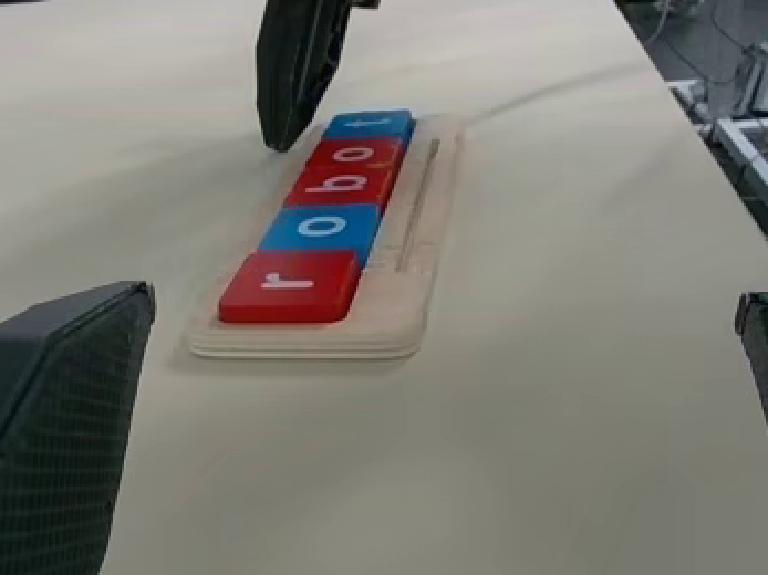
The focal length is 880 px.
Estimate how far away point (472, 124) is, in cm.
38.1
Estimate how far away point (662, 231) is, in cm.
27.5
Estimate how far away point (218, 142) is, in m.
0.394
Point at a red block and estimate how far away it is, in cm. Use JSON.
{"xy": [279, 286], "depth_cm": 24.5}
